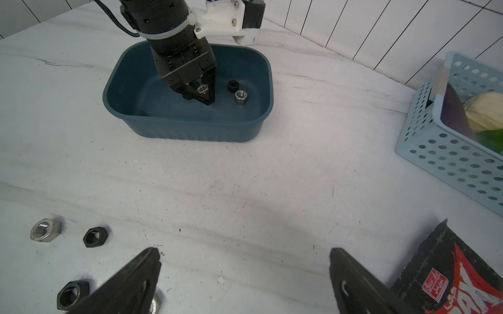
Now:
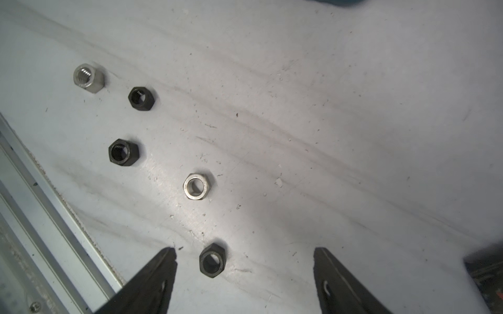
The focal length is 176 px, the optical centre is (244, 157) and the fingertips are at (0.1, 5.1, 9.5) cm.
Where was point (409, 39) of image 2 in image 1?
[285, 154]
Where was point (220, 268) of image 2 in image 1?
out of view
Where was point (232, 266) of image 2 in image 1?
out of view
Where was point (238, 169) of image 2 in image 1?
[184, 279]
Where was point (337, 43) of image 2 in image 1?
[243, 164]
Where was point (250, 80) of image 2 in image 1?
[188, 200]
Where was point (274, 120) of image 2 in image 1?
[210, 227]
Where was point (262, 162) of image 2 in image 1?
[204, 265]
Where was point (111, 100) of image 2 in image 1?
[65, 244]
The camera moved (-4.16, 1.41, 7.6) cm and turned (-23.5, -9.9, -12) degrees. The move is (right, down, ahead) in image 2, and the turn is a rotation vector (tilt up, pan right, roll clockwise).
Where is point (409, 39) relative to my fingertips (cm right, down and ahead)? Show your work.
In image 1: (285, 154)
Lens distortion: small
With the camera's turn undone = (285, 154) rotated by (23.5, 9.9, 12) degrees = (332, 89)
Disparity in x = 332 - 409 = -77 px
Pixels from centre = 332 - 244 = 88 px
Depth = (focal length * move right - pixels from centre * move ahead) / disparity = (176 * (-4.16) - 88 * 7.6) / (-77) = (-732.16 - 668.8) / (-77) = -1400.96 / (-77) = 18.2 cm
Right of the camera: about 17.1 cm
Down from the camera: about -11.4 cm
Offset = (right, down, depth) - fingertips = (17.1, -11.4, 18.2) - (0.1, 5.1, 9.5) = (17.0, -16.5, 8.7) cm
Between the fingers? no
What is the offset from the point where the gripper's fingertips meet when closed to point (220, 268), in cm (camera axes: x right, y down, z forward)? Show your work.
In image 1: out of view, so can't triangulate
Depth by eye: about 16.1 cm
Right of the camera: about -2.2 cm
Down from the camera: about 9.5 cm
Offset = (right, down, depth) - fingertips = (-2.2, 9.5, 16.1) - (0.1, 5.1, 9.5) = (-2.3, 4.4, 6.6) cm
Between the fingers? no
